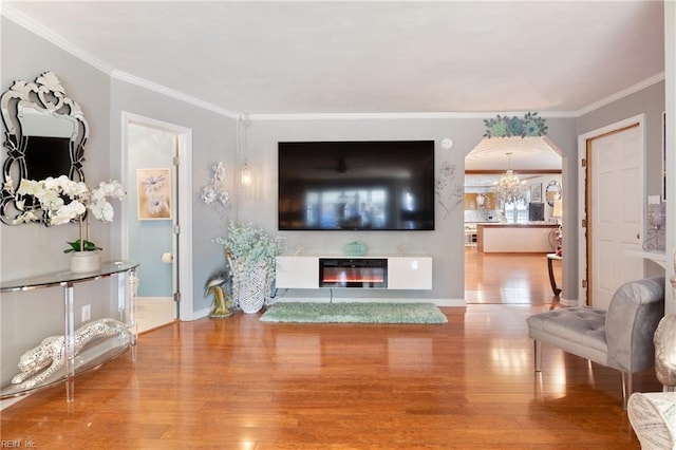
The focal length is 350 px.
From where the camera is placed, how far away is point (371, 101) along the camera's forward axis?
402 centimetres

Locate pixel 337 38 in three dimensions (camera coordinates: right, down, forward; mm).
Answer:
(-4, -1388, 2576)

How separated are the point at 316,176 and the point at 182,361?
2612 millimetres

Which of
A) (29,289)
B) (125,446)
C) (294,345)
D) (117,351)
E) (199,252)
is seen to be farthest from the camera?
(199,252)

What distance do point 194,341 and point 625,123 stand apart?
4.99m

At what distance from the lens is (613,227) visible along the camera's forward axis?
4023mm

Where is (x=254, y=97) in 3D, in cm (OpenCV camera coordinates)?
(-95, -144, 392)

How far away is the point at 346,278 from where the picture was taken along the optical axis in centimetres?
430

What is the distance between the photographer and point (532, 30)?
2449mm

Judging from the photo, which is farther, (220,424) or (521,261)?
(521,261)

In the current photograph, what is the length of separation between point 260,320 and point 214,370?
124cm

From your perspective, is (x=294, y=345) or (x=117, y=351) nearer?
(x=117, y=351)

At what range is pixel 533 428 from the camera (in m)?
1.93

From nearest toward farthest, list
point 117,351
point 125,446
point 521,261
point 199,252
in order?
1. point 125,446
2. point 117,351
3. point 199,252
4. point 521,261

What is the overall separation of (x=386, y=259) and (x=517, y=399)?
220 centimetres

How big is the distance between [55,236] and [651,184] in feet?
17.5

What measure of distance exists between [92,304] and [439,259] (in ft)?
12.4

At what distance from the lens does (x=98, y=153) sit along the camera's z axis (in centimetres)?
300

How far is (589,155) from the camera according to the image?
14.4 ft

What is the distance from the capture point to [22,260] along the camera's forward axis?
2344 mm

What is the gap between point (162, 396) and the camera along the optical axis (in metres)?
2.29

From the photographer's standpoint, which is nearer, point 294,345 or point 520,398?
point 520,398

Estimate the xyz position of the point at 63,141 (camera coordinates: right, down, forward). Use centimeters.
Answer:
(-210, -64, 265)
